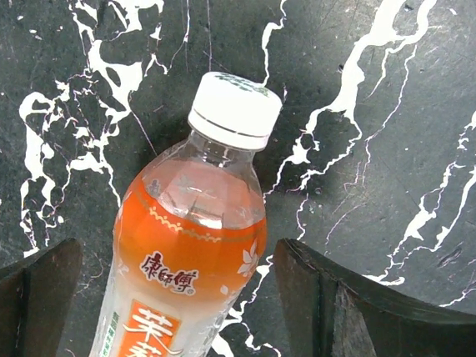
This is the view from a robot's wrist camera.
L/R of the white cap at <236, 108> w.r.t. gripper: right
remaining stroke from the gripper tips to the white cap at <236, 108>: 2 cm
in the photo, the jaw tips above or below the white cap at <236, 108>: below
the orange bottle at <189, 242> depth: 13 cm
